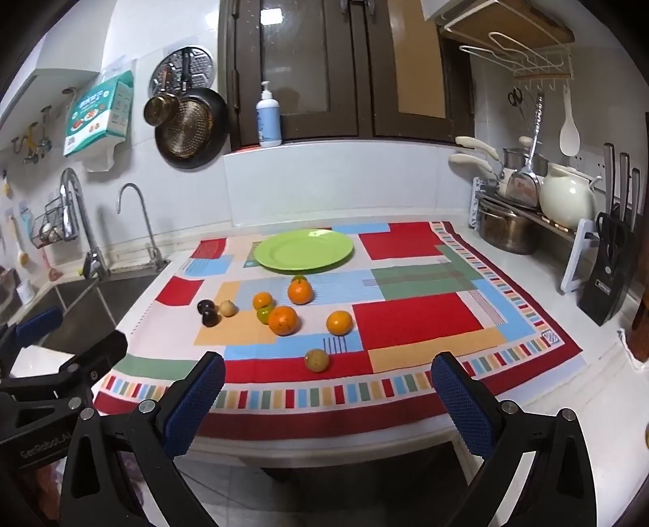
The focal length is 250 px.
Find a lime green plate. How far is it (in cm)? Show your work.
Location: (305, 249)
Edge pixels: (254, 255), (352, 245)
Size in the image = √((352 − 254)² + (255 − 245)²) = 99 px
Actual size ≈ 22.0 cm
Depth = focal length × actual size / size in the image = 250 × 22.0 / 99 = 55.6 cm
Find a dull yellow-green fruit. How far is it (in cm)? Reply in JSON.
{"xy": [226, 308], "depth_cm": 36.9}
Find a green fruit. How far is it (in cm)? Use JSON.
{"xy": [264, 311], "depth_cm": 35.0}
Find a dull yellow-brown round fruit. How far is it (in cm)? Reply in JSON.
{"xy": [316, 359], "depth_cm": 27.1}
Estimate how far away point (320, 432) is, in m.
0.21
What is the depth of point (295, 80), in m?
0.54
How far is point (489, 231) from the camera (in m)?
0.58
